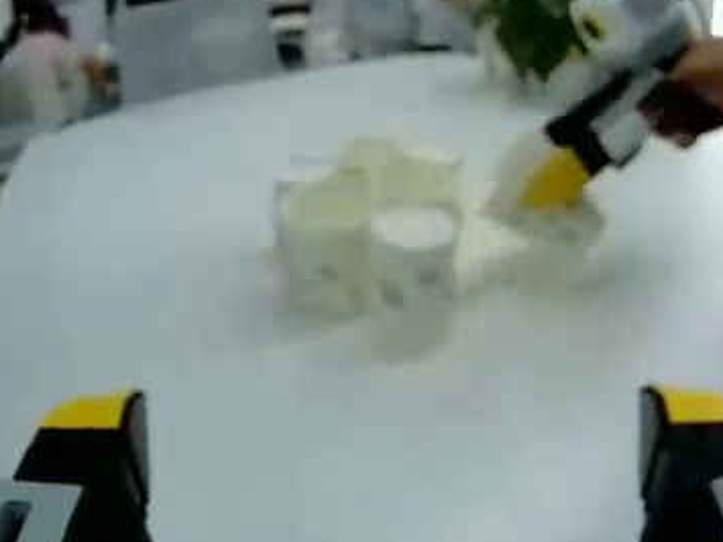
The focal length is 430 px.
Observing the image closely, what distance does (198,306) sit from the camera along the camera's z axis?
341mm

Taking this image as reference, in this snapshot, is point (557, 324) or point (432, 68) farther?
point (432, 68)

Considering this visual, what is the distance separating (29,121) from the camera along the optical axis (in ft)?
4.844

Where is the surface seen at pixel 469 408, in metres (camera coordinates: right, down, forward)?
(0.066, 0.087, 0.256)

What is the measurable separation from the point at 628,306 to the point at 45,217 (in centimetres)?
67.5

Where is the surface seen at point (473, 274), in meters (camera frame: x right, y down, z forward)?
(0.095, 0.004, 0.364)

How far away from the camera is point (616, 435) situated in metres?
0.223

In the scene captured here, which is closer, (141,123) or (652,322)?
(652,322)

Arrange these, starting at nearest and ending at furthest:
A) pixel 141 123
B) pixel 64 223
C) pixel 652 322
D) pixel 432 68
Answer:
1. pixel 652 322
2. pixel 64 223
3. pixel 141 123
4. pixel 432 68

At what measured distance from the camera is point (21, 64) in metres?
1.372

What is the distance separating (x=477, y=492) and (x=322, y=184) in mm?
238

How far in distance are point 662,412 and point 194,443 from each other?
24.4 cm

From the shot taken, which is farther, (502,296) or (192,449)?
(502,296)

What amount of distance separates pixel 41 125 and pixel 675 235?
2.247 metres

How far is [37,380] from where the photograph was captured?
265mm

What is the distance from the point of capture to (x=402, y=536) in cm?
19.3

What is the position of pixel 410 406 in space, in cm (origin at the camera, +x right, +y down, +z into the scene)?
(2.9, 8.5, 26.1)

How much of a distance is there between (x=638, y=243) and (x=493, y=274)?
175 mm

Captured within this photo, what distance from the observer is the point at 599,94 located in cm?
27.5

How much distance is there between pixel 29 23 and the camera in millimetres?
1673

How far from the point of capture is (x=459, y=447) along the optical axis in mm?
234

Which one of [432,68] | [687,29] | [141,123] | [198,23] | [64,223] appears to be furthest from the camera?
[432,68]

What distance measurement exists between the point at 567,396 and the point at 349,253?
0.174m
